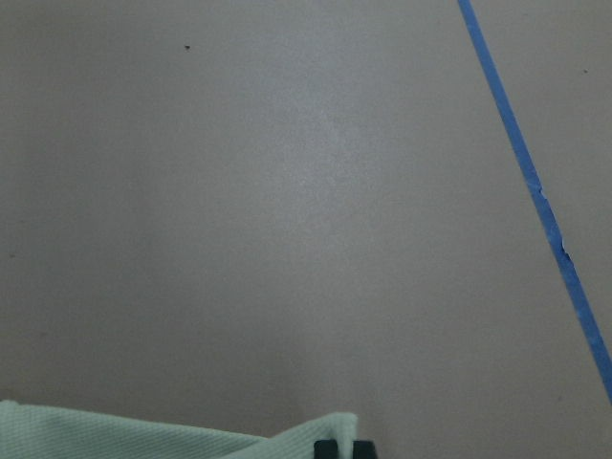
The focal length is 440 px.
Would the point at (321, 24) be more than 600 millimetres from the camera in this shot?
No
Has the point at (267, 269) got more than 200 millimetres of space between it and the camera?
Yes
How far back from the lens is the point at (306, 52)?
The depth is 320 millimetres.
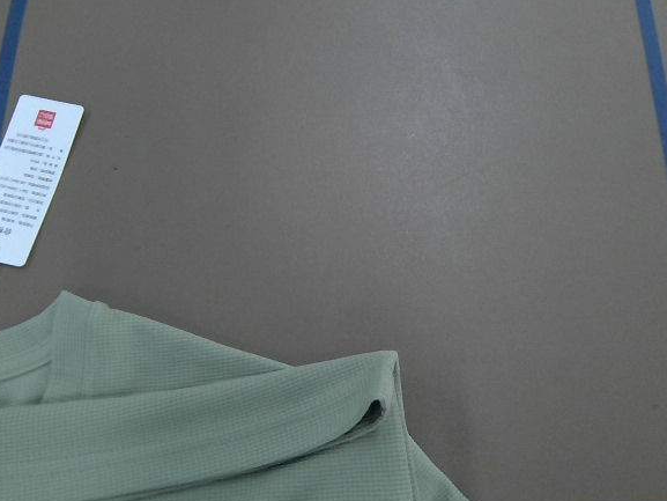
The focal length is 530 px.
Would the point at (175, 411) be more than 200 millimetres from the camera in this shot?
Yes
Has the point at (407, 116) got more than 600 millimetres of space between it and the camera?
No
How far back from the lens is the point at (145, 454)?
The depth is 264 millimetres.
